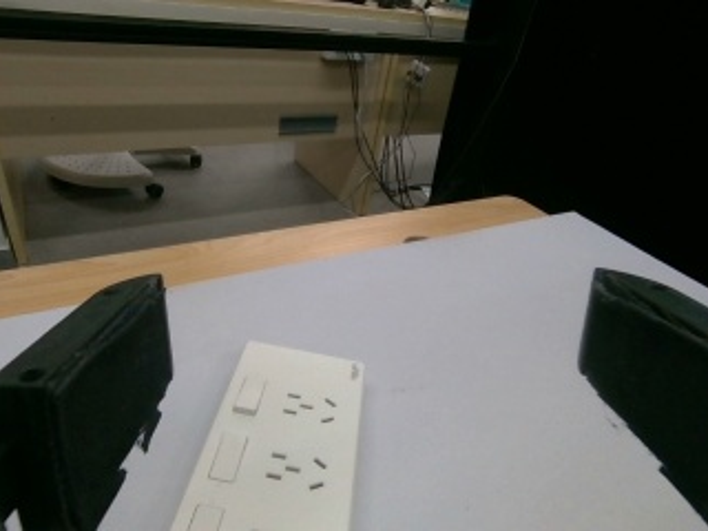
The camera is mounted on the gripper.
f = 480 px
How much distance lies between the point at (361, 266) and the point at (191, 127), point to point? In cm, please. -> It comes to 112.1 centimeters.
What's the distance between the point at (472, 399) and the point at (423, 372)? In cm, please. -> They're about 3.9 centimeters apart.
Measure how far the point at (198, 388) and the point at (111, 275) are from each other. In cm, please. -> Close to 18.0 centimeters.
